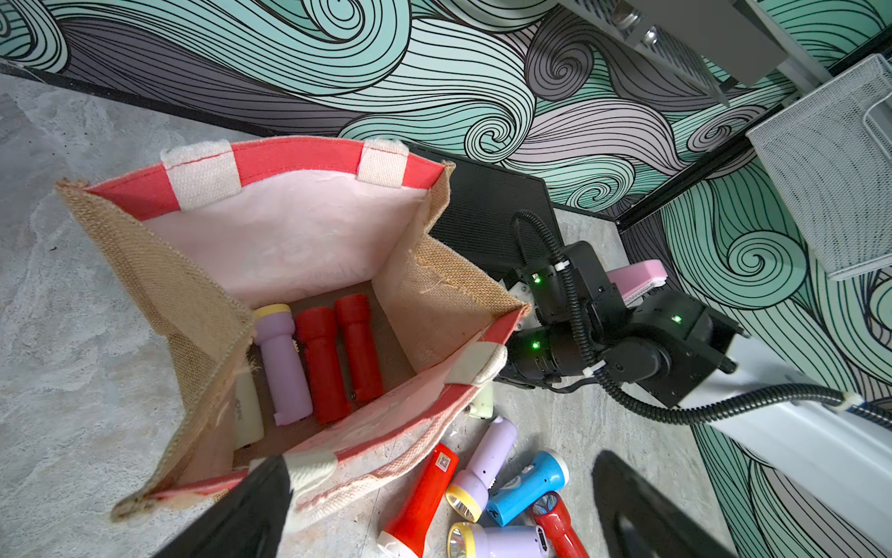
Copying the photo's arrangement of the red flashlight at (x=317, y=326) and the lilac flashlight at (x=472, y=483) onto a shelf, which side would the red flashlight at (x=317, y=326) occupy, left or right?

left

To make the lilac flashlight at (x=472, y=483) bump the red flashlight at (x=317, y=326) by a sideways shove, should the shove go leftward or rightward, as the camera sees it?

leftward

